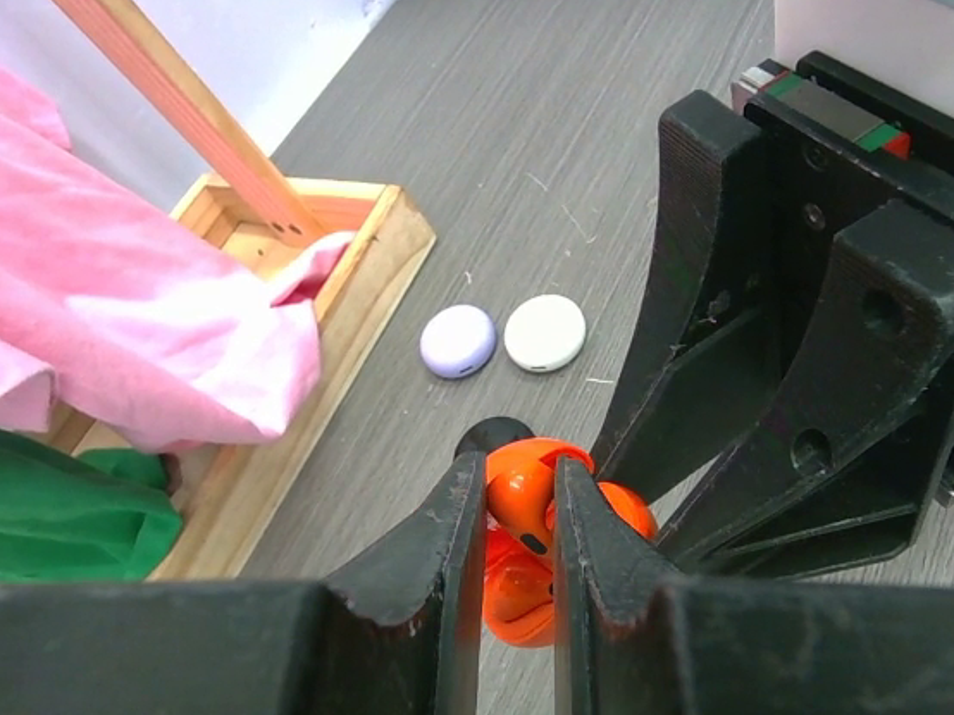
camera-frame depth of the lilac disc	415mm
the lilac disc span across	47mm
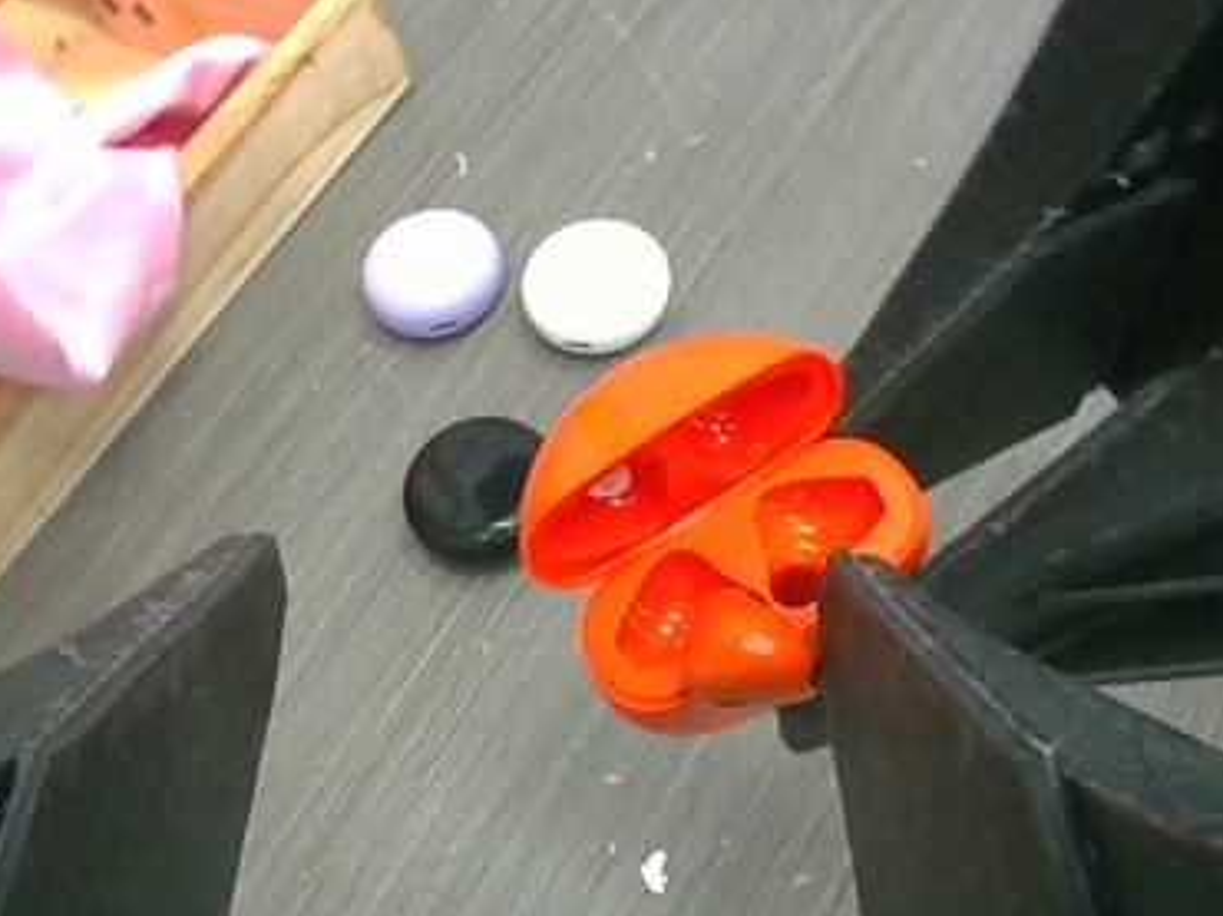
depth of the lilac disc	439mm
